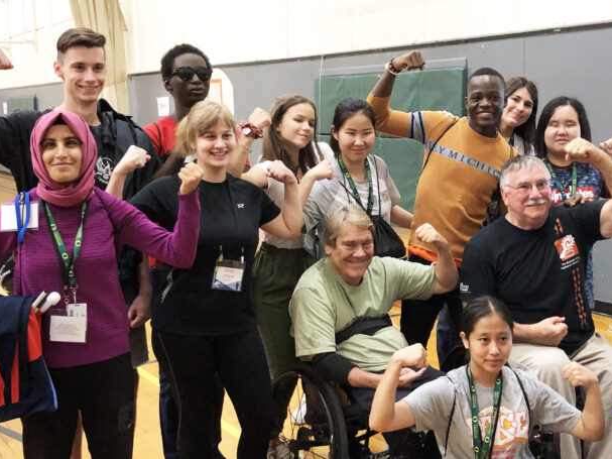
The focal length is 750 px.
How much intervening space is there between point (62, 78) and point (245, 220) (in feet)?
2.65

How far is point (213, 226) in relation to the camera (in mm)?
2379

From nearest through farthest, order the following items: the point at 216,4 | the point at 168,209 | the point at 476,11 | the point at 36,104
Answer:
1. the point at 168,209
2. the point at 476,11
3. the point at 216,4
4. the point at 36,104

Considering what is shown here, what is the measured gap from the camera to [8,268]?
228 centimetres

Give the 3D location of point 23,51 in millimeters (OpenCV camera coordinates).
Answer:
(-6733, -4252, 18625)

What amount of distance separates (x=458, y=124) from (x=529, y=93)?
0.33 metres

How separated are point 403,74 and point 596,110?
7.95ft

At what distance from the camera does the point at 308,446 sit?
106 inches

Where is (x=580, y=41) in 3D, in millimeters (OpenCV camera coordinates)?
(2005, -1374, 5363)

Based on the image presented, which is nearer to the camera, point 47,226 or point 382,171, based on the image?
point 47,226

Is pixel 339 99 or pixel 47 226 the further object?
pixel 339 99

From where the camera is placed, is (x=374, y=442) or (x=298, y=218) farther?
(x=374, y=442)

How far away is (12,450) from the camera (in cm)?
356

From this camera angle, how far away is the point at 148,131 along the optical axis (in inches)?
117

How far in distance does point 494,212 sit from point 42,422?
5.84ft

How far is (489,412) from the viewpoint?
215cm

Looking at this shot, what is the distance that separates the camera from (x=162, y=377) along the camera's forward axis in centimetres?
284

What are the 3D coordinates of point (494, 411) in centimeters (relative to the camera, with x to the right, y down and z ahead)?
(54, 52, 213)

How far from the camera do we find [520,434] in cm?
213

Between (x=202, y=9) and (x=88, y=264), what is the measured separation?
9.68 meters

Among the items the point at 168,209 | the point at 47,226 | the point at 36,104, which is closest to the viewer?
the point at 47,226

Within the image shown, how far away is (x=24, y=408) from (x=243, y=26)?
29.1 feet

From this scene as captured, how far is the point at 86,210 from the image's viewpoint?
2.11m
